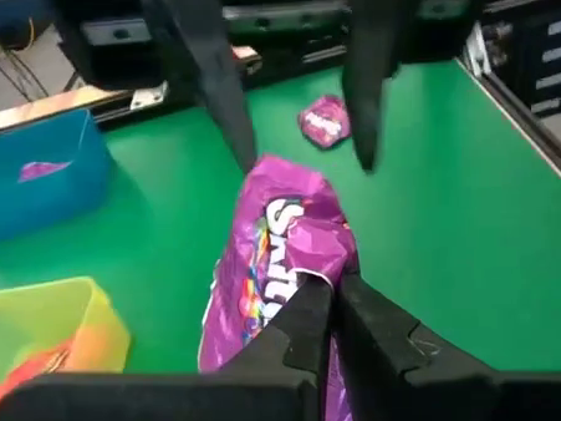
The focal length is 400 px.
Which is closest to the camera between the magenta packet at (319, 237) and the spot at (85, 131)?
magenta packet at (319, 237)
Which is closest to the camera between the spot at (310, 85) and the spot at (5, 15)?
spot at (310, 85)
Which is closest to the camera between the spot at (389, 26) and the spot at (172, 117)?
spot at (389, 26)
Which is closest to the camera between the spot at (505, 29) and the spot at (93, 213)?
spot at (93, 213)
